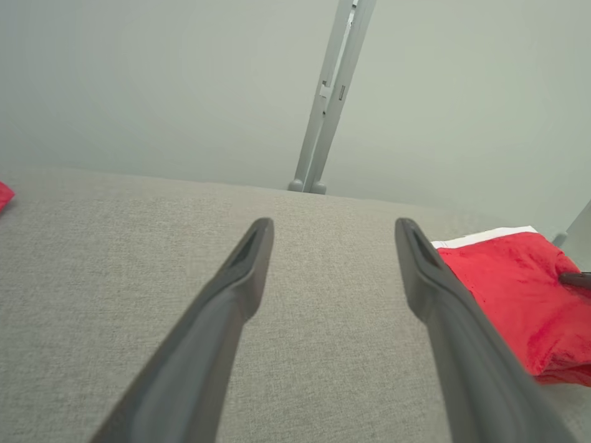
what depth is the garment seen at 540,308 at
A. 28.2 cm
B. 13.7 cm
A.
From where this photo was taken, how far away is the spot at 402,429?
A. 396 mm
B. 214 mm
B.
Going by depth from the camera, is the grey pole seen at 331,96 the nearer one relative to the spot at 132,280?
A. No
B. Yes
A.
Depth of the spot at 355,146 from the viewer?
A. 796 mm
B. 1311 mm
A.
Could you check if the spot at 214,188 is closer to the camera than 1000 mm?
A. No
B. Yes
B.
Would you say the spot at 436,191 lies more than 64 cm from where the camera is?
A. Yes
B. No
A.
